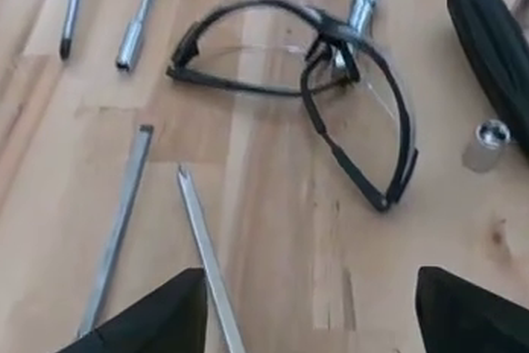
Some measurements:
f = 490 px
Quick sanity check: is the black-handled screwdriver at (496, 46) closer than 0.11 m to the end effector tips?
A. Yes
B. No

B.

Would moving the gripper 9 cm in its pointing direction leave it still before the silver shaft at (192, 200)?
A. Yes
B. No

A.

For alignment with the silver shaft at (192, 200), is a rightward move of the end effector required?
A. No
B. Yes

A.

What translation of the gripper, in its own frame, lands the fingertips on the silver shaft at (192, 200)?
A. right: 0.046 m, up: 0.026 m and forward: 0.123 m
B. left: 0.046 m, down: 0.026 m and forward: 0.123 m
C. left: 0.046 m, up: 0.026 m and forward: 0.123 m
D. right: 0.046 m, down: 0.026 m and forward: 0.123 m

B.

